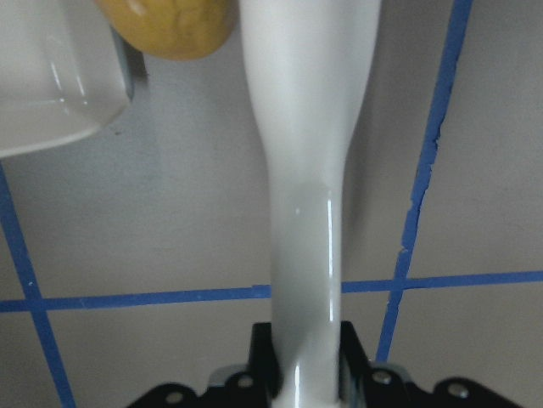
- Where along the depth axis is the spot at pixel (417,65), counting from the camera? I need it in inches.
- Looks like 8.0 inches.
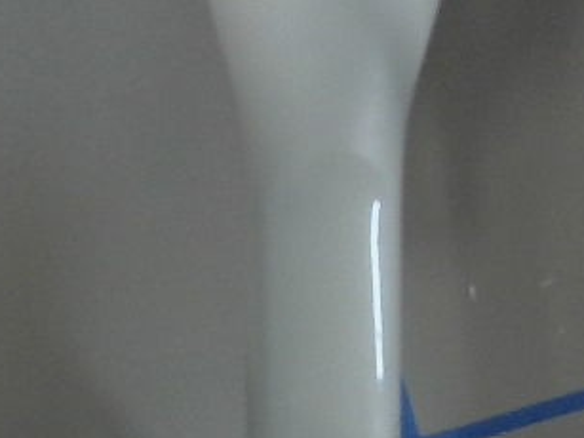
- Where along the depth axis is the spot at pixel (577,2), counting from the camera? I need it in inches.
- Looks like 9.1 inches.
